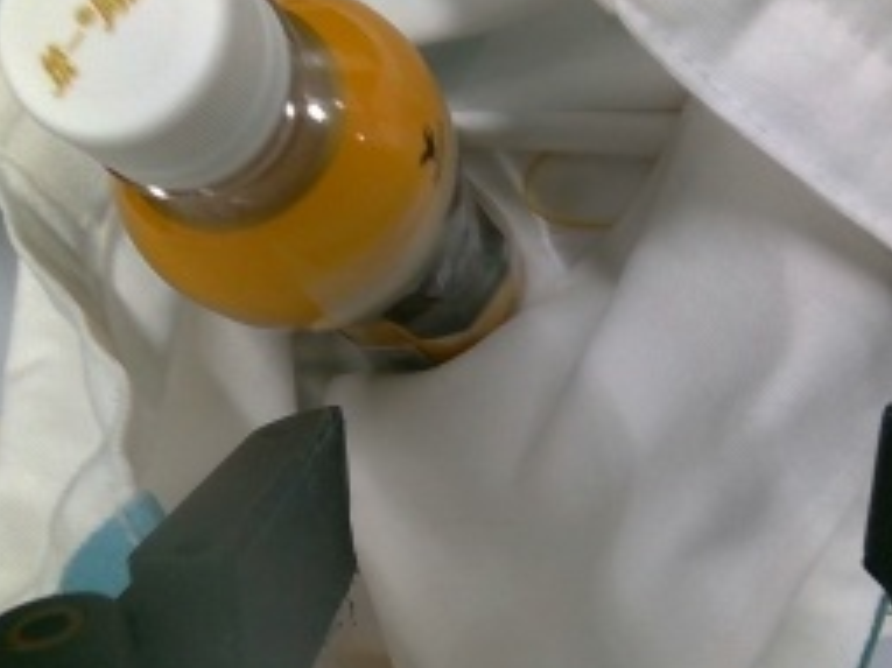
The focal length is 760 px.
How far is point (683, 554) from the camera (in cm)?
14.7
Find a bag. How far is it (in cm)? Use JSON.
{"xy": [599, 641], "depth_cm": 14.9}
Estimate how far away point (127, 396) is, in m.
0.16
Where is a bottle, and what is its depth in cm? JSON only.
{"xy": [250, 99], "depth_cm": 9.4}
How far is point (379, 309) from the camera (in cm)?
14.0
